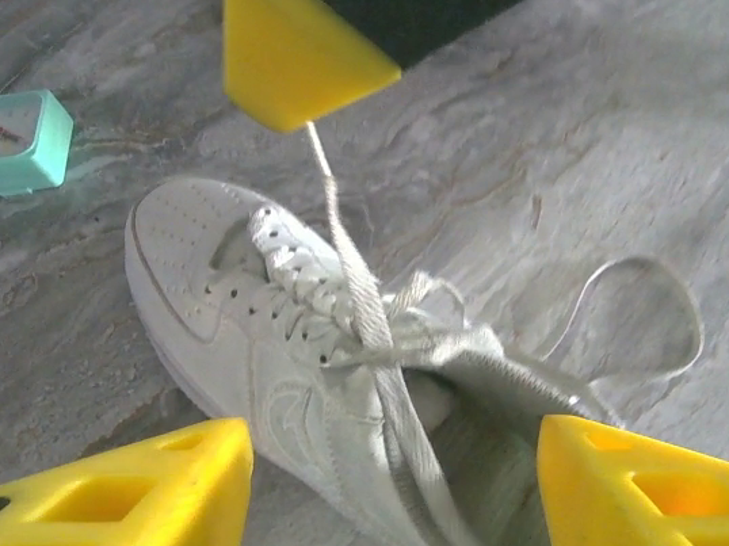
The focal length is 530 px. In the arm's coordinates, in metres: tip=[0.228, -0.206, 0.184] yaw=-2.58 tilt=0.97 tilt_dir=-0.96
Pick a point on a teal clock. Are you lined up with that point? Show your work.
Teal clock: pixel (7, 142)
Going straight down, the gripper lands at: (413, 492)
Error right in the picture ≈ -0.248 m
Error up in the picture ≈ 0.202 m
Picture right, in the arm's axes = (cos(yaw), sin(yaw)) = (cos(-2.58), sin(-2.58)) = (-0.846, -0.533)
Picture up, in the arm's axes = (-sin(yaw), cos(yaw)) = (0.533, -0.846)
Move = error right × picture right + error up × picture up = -0.248 × (-0.846, -0.533) + 0.202 × (0.533, -0.846) = (0.317, -0.039) m
Target = tip + move = (0.228, -0.206) + (0.317, -0.039) = (0.545, -0.245) m
Length of the move = √(0.317² + (-0.039)²) = 0.319 m
Lined up (within 0.02 m)? 0.319 ≥ 0.02, so no
